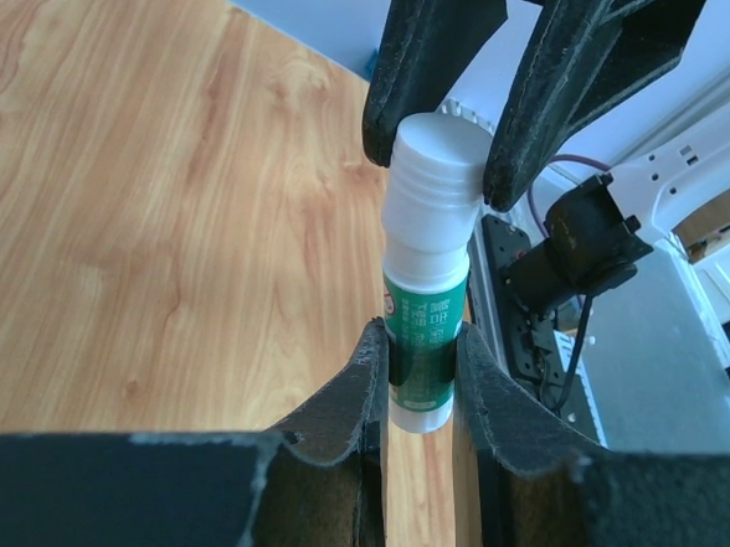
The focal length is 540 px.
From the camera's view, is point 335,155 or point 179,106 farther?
point 335,155

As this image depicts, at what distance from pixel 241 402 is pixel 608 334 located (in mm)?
467

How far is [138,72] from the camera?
42.6 cm

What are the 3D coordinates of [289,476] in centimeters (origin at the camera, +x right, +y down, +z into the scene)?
(-0.5, 1.5, 4.0)

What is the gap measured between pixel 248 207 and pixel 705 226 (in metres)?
3.75

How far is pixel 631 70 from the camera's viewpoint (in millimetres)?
122

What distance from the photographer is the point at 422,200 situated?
97 mm

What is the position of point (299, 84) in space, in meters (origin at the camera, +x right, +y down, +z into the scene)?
(-0.062, -0.185, 0.537)

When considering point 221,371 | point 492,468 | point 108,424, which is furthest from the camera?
point 221,371

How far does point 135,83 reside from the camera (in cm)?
41.7

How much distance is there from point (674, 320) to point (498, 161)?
2.638 feet

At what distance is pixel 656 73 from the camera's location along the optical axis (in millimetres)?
124

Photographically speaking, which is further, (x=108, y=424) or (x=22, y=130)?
(x=22, y=130)

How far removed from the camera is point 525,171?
0.09m

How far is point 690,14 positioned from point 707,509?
0.441 ft

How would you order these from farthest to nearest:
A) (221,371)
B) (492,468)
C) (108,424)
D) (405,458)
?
(405,458), (221,371), (108,424), (492,468)

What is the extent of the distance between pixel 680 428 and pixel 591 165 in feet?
1.29

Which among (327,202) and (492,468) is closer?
(492,468)

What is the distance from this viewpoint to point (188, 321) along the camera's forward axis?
0.34 meters

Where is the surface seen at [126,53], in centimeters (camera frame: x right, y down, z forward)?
(-17.9, -16.7, 42.8)

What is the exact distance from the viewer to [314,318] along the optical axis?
389mm

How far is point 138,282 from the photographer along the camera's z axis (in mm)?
332

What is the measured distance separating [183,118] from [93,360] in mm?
207
